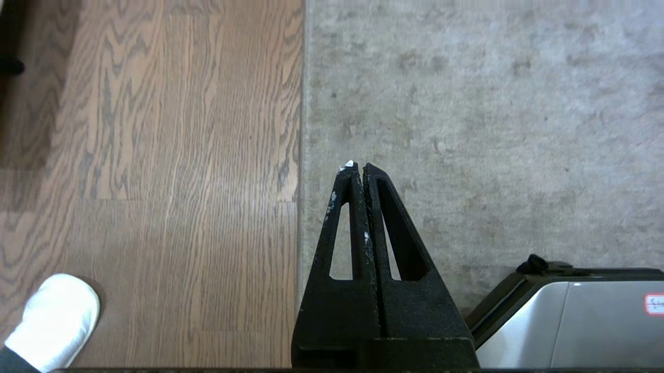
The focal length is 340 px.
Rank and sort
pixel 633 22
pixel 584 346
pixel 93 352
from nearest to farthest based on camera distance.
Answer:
1. pixel 584 346
2. pixel 93 352
3. pixel 633 22

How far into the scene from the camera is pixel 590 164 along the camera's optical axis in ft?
2.012

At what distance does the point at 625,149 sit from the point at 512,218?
255 millimetres

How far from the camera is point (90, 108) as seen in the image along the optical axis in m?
0.663

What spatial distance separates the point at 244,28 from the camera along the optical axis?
68.3 centimetres

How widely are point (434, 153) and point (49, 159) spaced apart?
0.728 metres

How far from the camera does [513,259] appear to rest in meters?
0.588

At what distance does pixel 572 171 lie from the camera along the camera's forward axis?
0.612m

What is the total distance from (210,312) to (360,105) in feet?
1.529

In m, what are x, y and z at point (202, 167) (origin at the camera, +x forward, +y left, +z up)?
(0.639, 0.231, 0.048)

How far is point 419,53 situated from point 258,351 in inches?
24.76

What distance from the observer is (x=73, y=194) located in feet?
2.093

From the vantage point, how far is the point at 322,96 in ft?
2.135

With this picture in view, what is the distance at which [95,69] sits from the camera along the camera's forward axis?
0.675 metres

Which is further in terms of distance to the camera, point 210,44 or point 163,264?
point 210,44

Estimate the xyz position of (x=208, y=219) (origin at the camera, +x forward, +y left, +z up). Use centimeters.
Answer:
(62.3, 21.5, -4.9)

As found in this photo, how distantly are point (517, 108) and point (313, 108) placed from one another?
38.9 cm

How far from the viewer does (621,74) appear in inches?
25.19

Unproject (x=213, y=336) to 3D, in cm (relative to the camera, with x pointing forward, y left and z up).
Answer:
(59.2, 19.4, -25.2)

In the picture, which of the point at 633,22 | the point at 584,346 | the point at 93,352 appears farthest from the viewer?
the point at 633,22

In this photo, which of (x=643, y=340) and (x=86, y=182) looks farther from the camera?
(x=86, y=182)

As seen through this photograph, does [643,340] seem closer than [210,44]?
Yes

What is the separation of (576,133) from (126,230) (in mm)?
856
